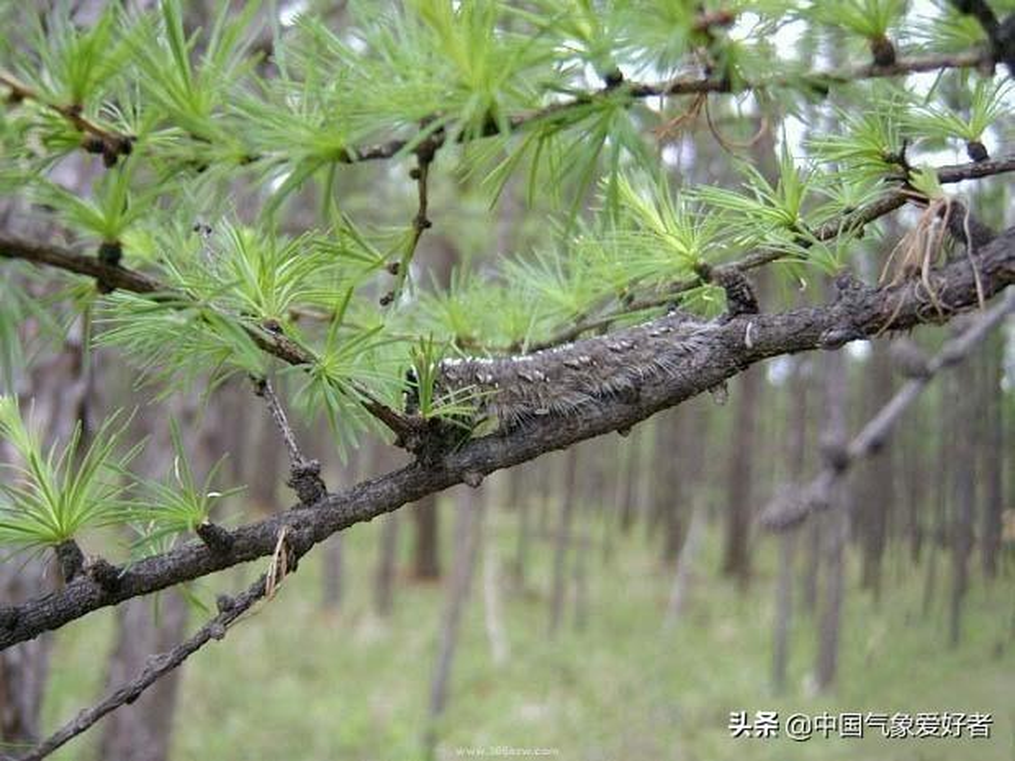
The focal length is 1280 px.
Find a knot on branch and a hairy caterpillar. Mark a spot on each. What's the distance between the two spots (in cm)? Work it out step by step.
Knot on branch: at (730, 288), depth ≈ 25.9 cm
Hairy caterpillar: at (577, 369), depth ≈ 26.0 cm
Gap in the image plane ≈ 3.5 cm
Depth gap = 26.0 - 25.9 = 0.1 cm
Distance = sqrt(gap in the image plane^2 + depth gap^2) = sqrt(3.5^2 + 0.1^2) = 3.5 cm
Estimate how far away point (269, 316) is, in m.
0.251
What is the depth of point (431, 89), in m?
0.226
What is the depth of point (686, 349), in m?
0.259
